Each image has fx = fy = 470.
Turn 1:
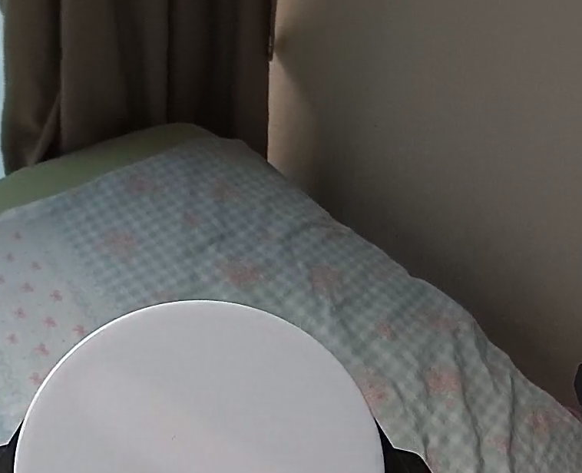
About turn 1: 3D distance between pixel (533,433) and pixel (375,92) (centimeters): 55.3
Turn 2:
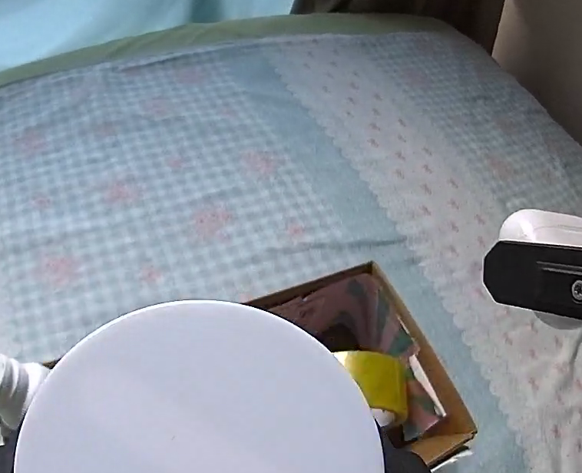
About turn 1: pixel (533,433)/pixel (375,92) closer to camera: pixel (533,433)
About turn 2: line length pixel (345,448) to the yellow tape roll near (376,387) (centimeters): 27.3
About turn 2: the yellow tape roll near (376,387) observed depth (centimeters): 33.4
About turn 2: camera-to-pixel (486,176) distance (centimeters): 63.9
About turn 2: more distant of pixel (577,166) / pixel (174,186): pixel (577,166)
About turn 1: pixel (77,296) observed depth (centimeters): 50.6
